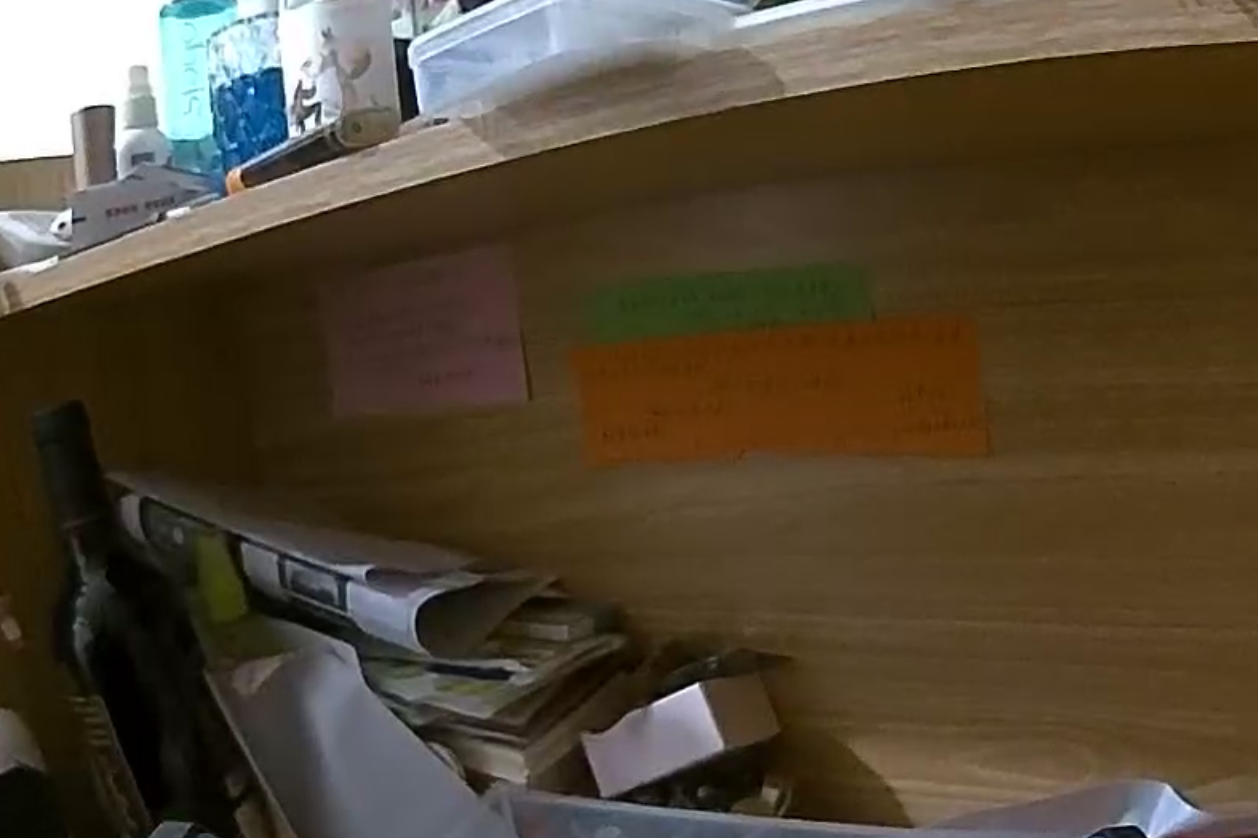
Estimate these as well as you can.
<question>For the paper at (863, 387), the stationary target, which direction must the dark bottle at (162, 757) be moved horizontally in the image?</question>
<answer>right</answer>
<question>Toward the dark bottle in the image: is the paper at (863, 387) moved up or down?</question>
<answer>down</answer>
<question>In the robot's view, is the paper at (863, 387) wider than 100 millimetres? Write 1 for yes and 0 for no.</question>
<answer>0</answer>
